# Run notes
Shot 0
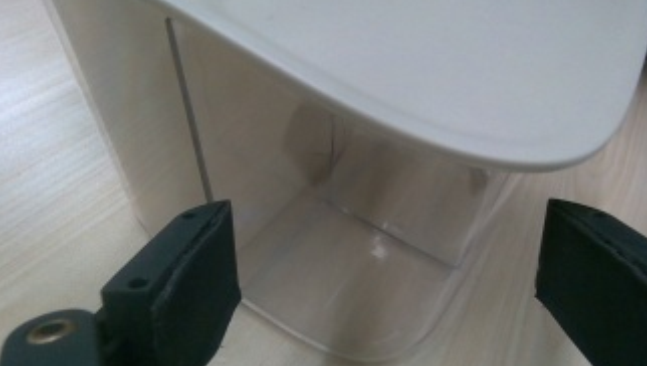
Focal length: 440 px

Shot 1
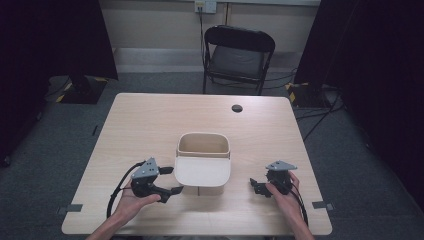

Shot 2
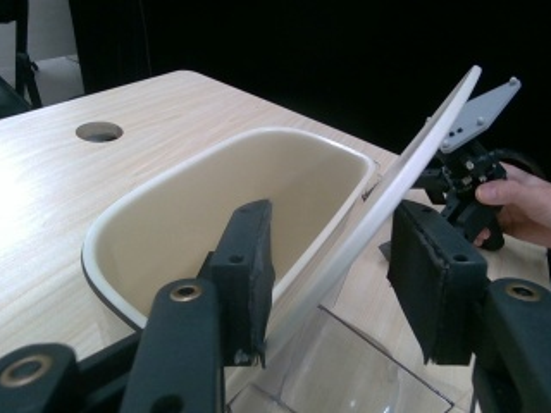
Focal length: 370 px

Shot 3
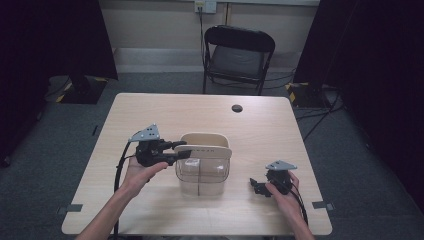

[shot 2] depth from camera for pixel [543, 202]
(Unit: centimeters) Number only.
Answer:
30.4
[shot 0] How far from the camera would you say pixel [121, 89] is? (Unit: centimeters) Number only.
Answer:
12.7
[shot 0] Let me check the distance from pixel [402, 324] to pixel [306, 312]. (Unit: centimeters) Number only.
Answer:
3.9
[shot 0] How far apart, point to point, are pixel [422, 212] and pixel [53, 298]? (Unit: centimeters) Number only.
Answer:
16.3
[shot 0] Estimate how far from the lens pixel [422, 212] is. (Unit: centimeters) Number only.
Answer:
21.4
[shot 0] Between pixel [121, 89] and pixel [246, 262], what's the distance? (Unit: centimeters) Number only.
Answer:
8.9
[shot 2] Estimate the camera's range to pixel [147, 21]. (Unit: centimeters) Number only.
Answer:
136.8
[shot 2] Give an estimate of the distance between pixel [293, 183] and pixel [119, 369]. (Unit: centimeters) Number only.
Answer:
18.0
